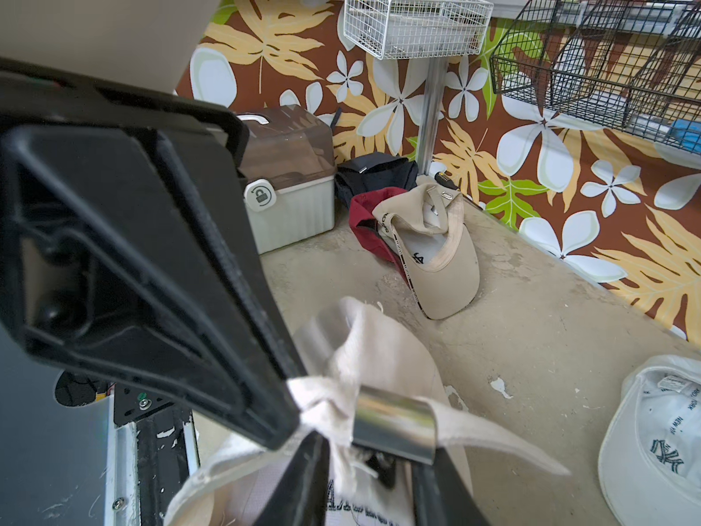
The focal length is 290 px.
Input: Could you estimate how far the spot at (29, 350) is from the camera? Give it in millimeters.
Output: It's roughly 86 millimeters from the lens.
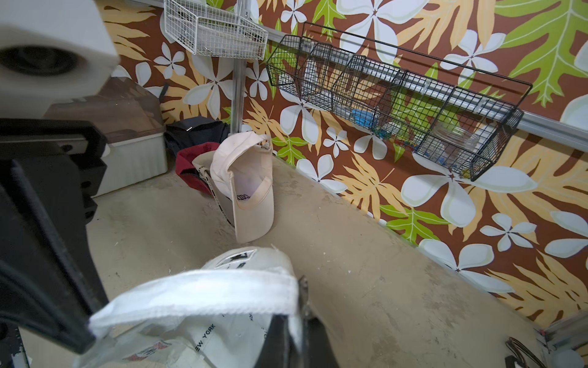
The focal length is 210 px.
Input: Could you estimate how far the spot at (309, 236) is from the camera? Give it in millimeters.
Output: It's roughly 568 millimeters from the lens.
